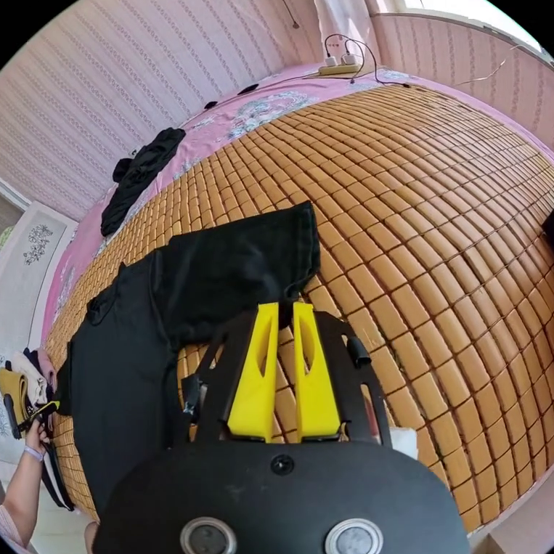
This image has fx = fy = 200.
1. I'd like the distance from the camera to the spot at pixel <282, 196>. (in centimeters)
Approximately 27.0 centimeters.
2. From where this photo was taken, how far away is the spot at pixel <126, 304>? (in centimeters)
Estimated at 30.7 centimeters.
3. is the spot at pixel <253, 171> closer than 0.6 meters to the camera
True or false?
true
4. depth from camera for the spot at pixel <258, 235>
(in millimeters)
About 244 millimeters from the camera.
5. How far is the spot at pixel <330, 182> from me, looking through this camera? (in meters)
Around 0.250 meters.
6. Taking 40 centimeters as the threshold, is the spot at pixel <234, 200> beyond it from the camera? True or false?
false
